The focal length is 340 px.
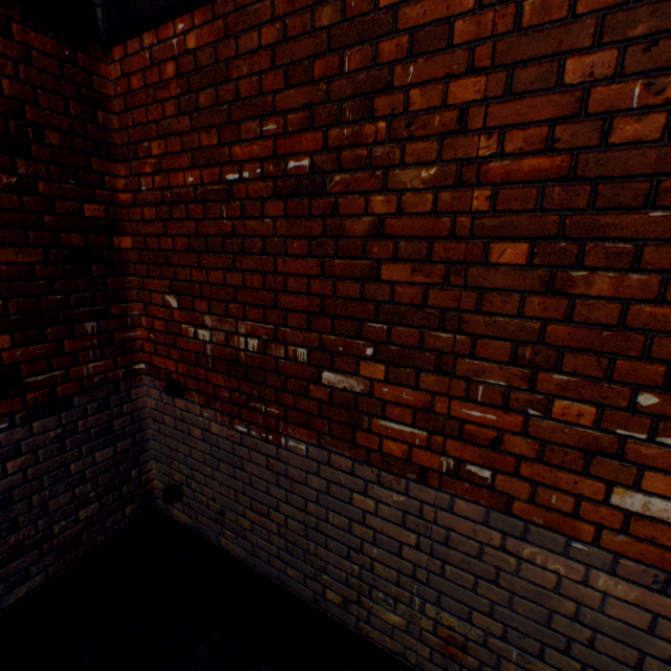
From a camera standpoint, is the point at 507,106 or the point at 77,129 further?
the point at 77,129

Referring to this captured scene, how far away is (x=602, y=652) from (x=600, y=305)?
1.48m

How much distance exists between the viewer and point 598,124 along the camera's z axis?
111 cm

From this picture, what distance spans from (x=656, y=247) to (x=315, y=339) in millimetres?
1414

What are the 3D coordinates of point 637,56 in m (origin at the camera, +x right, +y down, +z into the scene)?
(0.93, -0.86, 1.04)

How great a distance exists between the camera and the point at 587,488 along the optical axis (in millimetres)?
1330

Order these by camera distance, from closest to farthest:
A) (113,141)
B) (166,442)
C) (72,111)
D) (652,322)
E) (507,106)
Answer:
1. (652,322)
2. (507,106)
3. (72,111)
4. (113,141)
5. (166,442)

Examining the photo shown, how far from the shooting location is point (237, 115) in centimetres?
181

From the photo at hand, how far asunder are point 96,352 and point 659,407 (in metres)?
3.12

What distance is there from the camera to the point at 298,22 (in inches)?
60.7

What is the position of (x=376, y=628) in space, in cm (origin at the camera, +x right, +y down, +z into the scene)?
(25, 177, 203)

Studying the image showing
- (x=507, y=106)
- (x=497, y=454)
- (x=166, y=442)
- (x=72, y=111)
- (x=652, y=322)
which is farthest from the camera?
(x=166, y=442)

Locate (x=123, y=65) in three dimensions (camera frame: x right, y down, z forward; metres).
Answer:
(-1.37, -1.74, 2.17)

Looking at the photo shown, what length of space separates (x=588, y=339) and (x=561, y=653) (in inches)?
56.9

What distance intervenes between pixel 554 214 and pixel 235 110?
64.9 inches

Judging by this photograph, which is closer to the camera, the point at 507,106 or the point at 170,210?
the point at 507,106

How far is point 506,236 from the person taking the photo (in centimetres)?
130

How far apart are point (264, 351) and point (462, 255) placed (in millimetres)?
1238

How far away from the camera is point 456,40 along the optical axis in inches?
49.5

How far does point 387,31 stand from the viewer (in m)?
1.37

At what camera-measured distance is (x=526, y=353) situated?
4.41ft

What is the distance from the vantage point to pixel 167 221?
225cm

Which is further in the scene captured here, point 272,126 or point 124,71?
point 124,71
